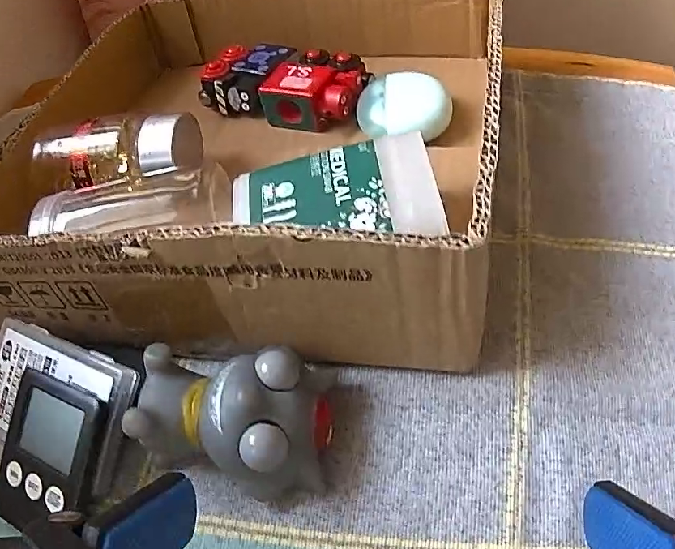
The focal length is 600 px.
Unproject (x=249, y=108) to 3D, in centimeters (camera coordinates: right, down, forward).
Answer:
(-5.4, -10.1, 35.3)

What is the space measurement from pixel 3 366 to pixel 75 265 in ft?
0.250

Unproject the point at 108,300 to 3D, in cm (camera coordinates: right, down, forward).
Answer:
(-9.5, 0.9, 23.9)

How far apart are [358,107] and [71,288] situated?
0.594 feet

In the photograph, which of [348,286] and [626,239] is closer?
[348,286]

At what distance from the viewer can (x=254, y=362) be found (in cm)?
21.3

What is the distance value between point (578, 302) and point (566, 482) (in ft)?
0.285

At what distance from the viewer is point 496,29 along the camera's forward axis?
27.9 centimetres

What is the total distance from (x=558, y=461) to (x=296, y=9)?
324 mm

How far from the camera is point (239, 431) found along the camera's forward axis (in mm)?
200

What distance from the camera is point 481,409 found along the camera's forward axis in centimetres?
22.8

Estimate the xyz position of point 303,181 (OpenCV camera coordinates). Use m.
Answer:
(-0.014, -0.038, 0.244)

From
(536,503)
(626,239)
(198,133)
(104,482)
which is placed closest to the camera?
(536,503)

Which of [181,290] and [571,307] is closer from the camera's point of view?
[181,290]

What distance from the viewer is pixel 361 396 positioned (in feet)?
0.787

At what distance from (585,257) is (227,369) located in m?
0.173

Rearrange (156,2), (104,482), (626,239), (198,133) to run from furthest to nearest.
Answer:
1. (156,2)
2. (198,133)
3. (626,239)
4. (104,482)

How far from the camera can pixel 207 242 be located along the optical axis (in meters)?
0.200

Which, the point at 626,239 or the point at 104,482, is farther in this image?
the point at 626,239

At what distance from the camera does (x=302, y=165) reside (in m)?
0.250

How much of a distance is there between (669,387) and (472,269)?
10.9cm

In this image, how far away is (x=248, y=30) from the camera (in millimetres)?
399

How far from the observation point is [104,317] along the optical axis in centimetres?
25.0
